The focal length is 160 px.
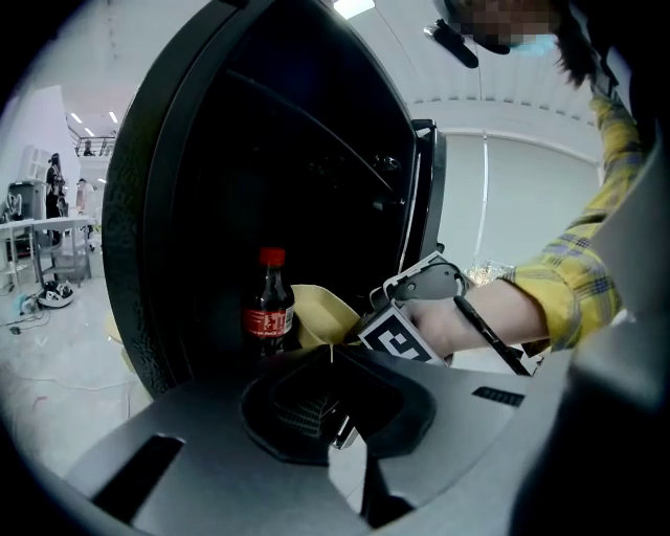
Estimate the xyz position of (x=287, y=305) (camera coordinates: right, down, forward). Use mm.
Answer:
(-46, 38, 155)

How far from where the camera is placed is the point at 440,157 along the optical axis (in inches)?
8.73

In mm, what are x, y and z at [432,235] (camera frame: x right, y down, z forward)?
(183, -60, 258)

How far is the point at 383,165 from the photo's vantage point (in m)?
0.238

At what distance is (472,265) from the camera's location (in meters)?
1.389

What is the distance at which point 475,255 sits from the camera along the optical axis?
1356 millimetres

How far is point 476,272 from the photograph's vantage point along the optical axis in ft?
4.487

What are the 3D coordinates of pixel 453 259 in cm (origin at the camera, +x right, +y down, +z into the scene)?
(134.6, -9.6, 150.8)

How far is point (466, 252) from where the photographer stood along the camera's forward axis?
1417 millimetres

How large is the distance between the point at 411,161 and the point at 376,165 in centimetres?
7.0

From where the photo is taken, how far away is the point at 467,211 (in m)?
1.363

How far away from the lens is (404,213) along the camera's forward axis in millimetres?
263

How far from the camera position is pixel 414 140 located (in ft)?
0.723
